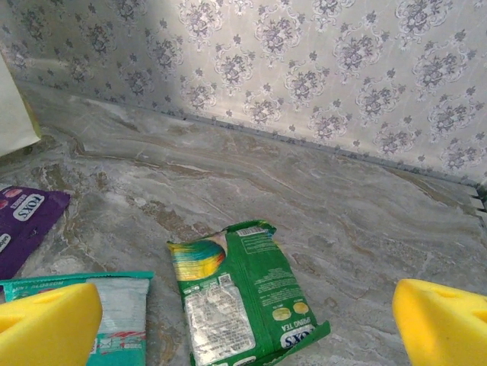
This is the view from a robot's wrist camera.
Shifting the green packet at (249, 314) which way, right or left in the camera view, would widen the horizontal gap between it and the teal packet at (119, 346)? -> right
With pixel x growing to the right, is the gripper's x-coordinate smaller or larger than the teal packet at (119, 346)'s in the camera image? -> larger
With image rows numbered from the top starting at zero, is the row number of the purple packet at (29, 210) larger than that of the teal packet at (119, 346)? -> no
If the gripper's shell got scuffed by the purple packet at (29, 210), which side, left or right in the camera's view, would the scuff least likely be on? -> right
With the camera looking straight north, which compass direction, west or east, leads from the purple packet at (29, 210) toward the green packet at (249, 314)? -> east
